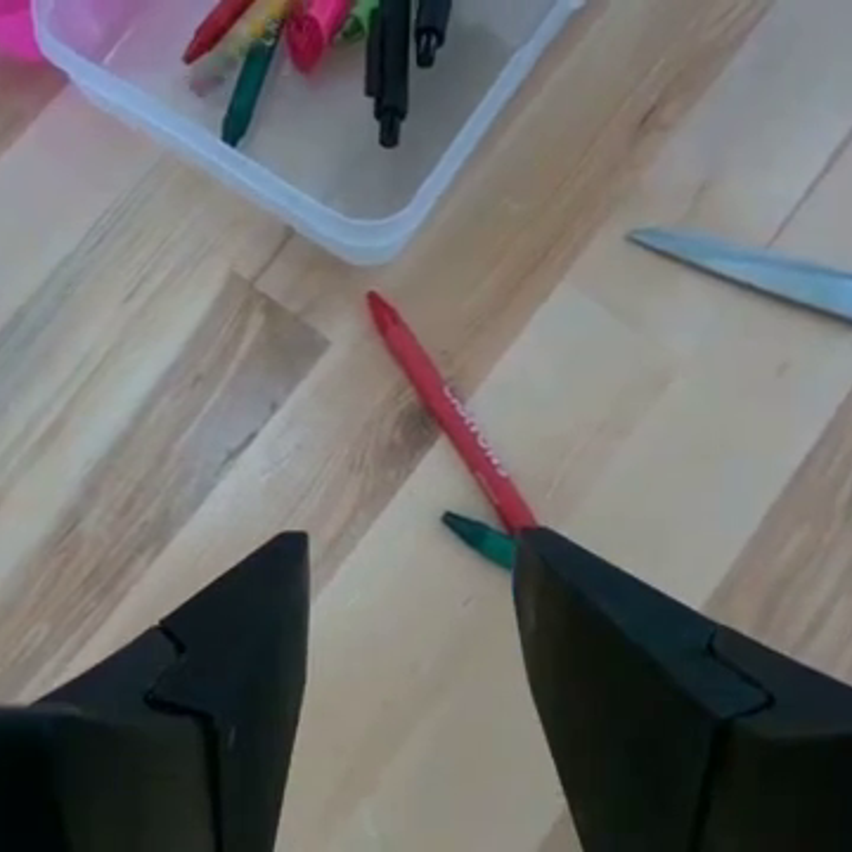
[request] Is it a move to the right to line the TCP up with the red crayon at <457, 431>? Write 1 for yes and 0 for no.
[reply] 1
[request] Distance of the red crayon at <457, 431> from the lens? In centimeters, please. Leave out the unit.
[reply] 22.5
